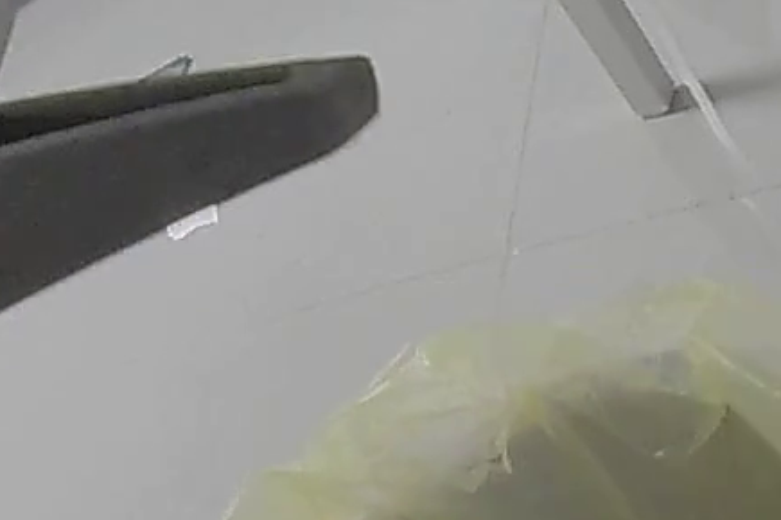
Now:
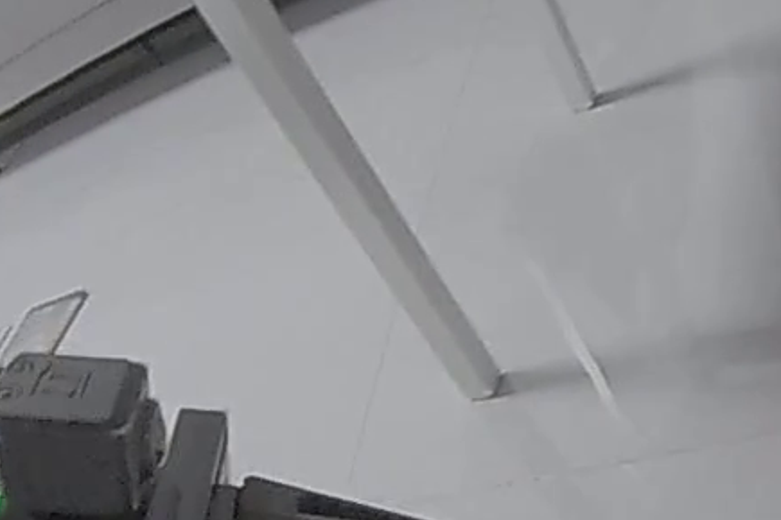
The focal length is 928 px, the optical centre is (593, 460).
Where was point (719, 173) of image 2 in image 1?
out of view
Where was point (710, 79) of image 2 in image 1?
out of view
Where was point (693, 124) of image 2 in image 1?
out of view
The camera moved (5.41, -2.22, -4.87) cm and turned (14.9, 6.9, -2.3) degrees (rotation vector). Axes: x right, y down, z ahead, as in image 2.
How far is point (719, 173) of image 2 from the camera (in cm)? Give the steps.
In image 1: out of view, so can't triangulate
Estimated depth: about 74.0 cm
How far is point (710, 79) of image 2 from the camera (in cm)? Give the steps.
In image 1: out of view, so can't triangulate
Estimated depth: about 83.6 cm
